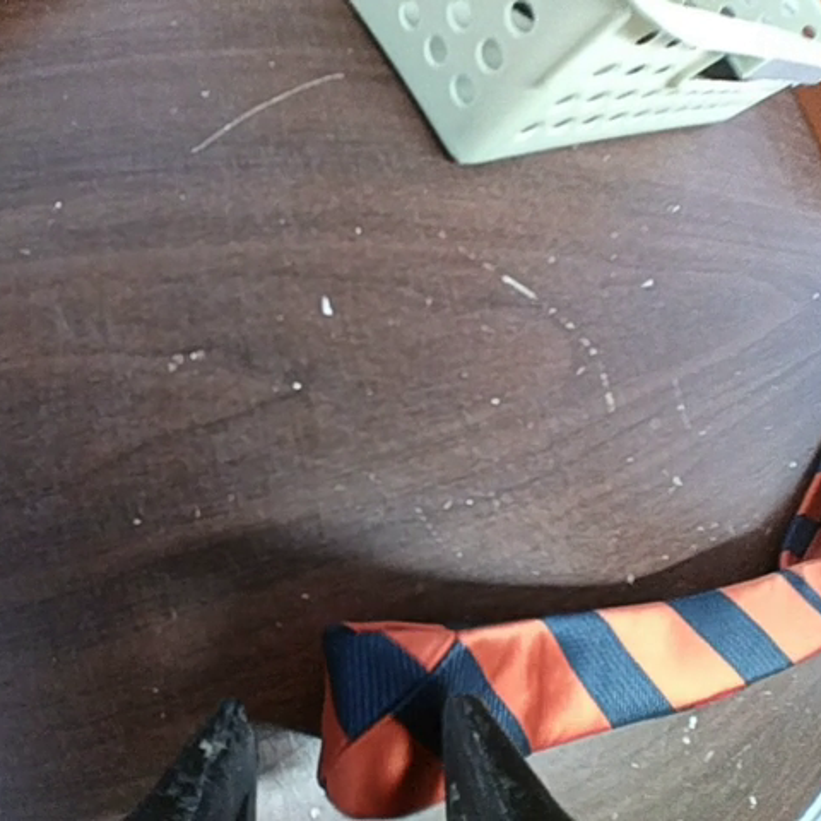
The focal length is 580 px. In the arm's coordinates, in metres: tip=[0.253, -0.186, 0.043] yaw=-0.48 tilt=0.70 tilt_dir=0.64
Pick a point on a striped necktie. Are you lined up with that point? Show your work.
Striped necktie: at (560, 679)
Where the gripper would land, going straight down: (341, 714)
Offset right in the picture ≈ 0.059 m
Offset up in the picture ≈ -0.004 m
Picture right, in the arm's axes = (cos(yaw), sin(yaw)) = (cos(-0.48), sin(-0.48)) = (0.887, -0.462)
Picture up, in the arm's axes = (-sin(yaw), cos(yaw)) = (0.462, 0.887)
Move = offset right × picture right + offset up × picture up = 0.059 × (0.887, -0.462) + (-0.004) × (0.462, 0.887) = (0.050, -0.031) m
Goal = tip + move = (0.253, -0.186) + (0.050, -0.031) = (0.303, -0.217) m
Length of the move = √(0.050² + (-0.031)²) = 0.059 m
Lined up (within 0.02 m)? 0.059 ≥ 0.02, so no
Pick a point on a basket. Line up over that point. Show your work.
Basket: at (510, 77)
Where the gripper would land, going straight down: (341, 714)
Offset right in the picture ≈ 0.038 m
Offset up in the picture ≈ 0.139 m
Picture right, in the arm's axes = (cos(yaw), sin(yaw)) = (cos(-0.48), sin(-0.48)) = (0.887, -0.462)
Picture up, in the arm's axes = (-sin(yaw), cos(yaw)) = (0.462, 0.887)
Move = offset right × picture right + offset up × picture up = 0.038 × (0.887, -0.462) + 0.139 × (0.462, 0.887) = (0.098, 0.106) m
Goal = tip + move = (0.253, -0.186) + (0.098, 0.106) = (0.351, -0.080) m
Length of the move = √(0.098² + 0.106²) = 0.144 m
Already lined up (within 0.02 m)? 0.144 ≥ 0.02, so no
